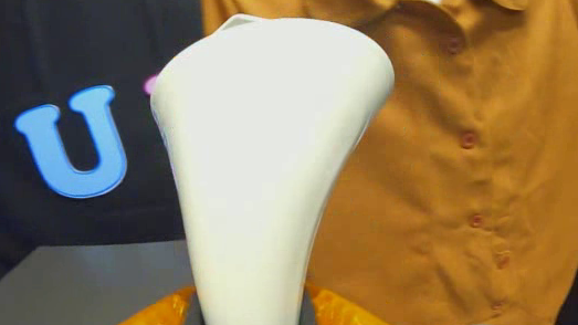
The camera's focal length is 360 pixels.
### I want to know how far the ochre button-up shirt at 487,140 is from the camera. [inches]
I'd say 11.8 in.

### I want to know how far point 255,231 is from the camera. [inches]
I'd say 4.8 in.

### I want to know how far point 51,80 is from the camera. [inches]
I'd say 30.7 in.

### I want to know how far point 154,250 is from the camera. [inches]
I'd say 21.2 in.

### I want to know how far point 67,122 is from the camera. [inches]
I'd say 32.4 in.

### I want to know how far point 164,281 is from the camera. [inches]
I'd say 18.2 in.

